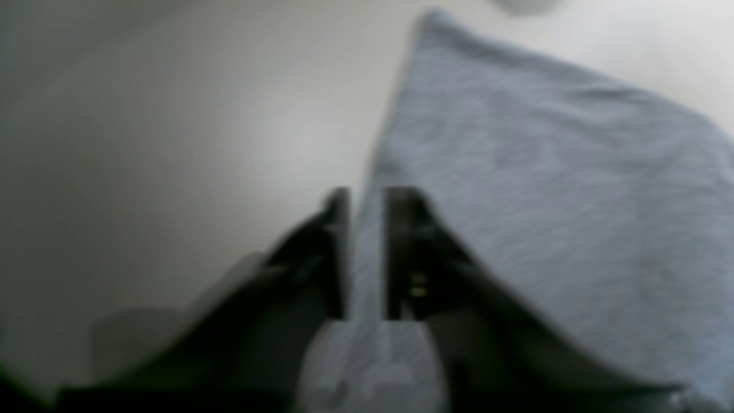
(1) how far away is the surface at (x=73, y=180) from the camera in this shot
A: 0.223 m B: 0.057 m C: 0.113 m D: 0.029 m
Solution: A
(2) From this vantage point, how far off is the surface at (x=705, y=154)?
A: 0.184 m B: 0.275 m
Solution: B
(3) What's the depth of the surface at (x=718, y=365) in this frame?
A: 0.240 m B: 0.592 m C: 0.377 m
Solution: A
(4) Need depth of the surface at (x=35, y=21) from the camera.
A: 0.468 m B: 0.125 m C: 0.242 m
Solution: C
(5) How far away does the surface at (x=276, y=49) sit from the point where this was shot?
A: 0.148 m B: 0.085 m C: 0.257 m
Solution: C
(6) From where this photo was taken, how far away is the surface at (x=253, y=32)?
A: 0.258 m B: 0.173 m
Solution: A
